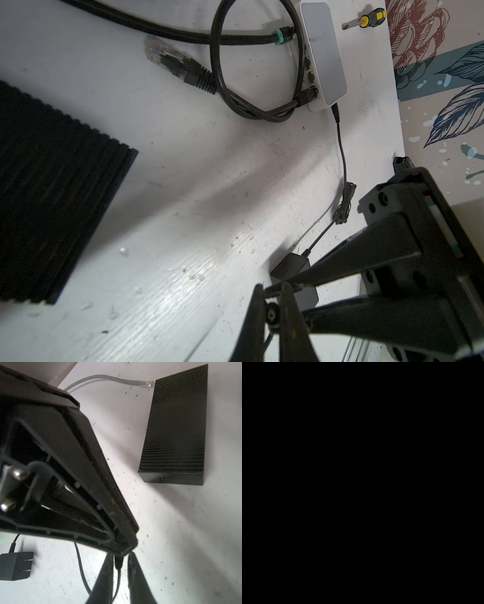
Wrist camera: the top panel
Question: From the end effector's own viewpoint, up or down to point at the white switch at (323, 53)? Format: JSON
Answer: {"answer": "up"}

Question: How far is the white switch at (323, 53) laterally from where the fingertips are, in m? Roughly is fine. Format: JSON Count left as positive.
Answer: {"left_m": -0.06}

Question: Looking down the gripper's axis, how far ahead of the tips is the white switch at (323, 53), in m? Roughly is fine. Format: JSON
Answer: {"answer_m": 0.20}

